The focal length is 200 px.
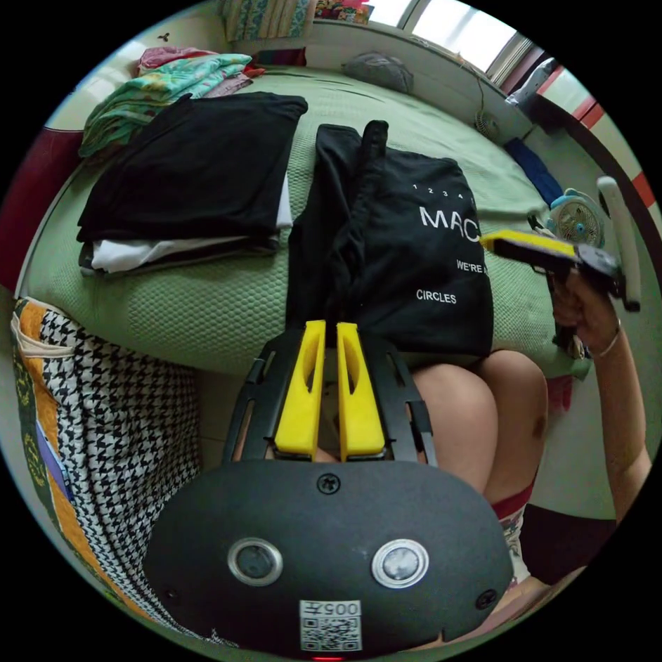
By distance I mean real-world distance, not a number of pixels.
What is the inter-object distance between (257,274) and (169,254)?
0.15 metres

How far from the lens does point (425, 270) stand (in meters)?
0.32

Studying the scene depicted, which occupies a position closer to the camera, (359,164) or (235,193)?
(235,193)

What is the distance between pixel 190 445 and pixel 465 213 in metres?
1.21

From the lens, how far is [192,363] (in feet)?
0.94

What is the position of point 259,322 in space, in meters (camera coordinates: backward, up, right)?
(-0.268, 0.012, -0.101)

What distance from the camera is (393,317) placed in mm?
295

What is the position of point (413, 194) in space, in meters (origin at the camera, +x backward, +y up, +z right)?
(-0.340, 0.292, 0.175)

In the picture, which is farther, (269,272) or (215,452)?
(215,452)

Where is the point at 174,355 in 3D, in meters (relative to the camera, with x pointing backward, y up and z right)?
(-0.270, -0.041, -0.265)

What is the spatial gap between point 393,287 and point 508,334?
1.023 feet

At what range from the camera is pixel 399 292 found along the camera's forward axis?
30.2 centimetres

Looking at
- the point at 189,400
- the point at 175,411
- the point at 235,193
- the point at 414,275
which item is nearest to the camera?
the point at 235,193

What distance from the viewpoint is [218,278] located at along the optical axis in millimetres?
256

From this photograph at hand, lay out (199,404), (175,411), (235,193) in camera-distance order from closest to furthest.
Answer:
(235,193)
(175,411)
(199,404)

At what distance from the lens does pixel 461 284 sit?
324 millimetres

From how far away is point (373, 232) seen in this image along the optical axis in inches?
12.24

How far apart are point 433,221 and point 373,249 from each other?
0.555 feet

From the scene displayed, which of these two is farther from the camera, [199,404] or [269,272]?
[199,404]

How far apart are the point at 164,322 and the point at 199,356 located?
7.9cm

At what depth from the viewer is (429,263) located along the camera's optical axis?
0.32 metres

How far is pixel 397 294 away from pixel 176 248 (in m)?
0.35

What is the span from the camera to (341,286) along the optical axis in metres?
0.28
